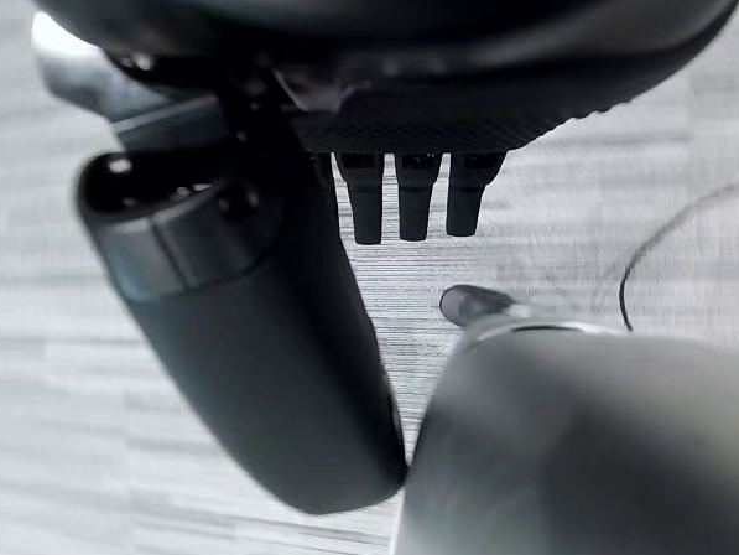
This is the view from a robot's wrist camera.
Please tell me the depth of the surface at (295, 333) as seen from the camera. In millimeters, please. That's 70 millimeters.
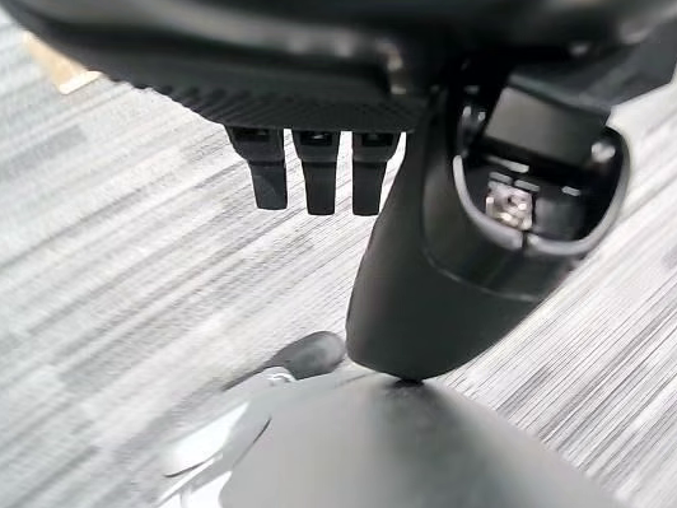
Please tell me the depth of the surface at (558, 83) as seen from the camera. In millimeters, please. That's 54 millimeters.
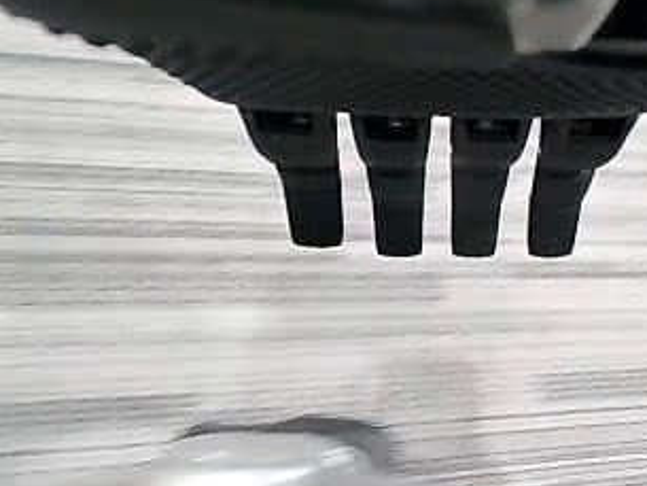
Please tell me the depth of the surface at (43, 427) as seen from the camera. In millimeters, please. That's 587 millimeters.
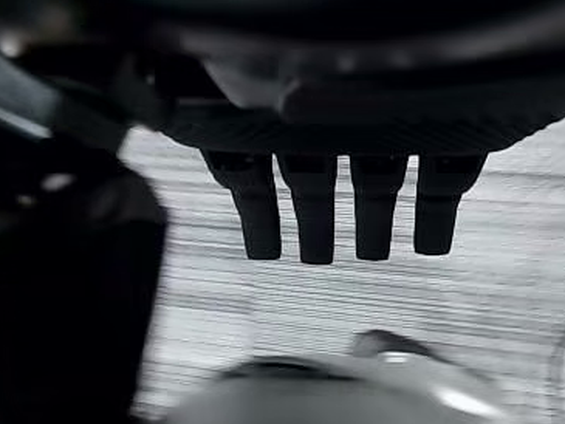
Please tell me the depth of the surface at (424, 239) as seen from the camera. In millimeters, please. That's 132 millimeters.
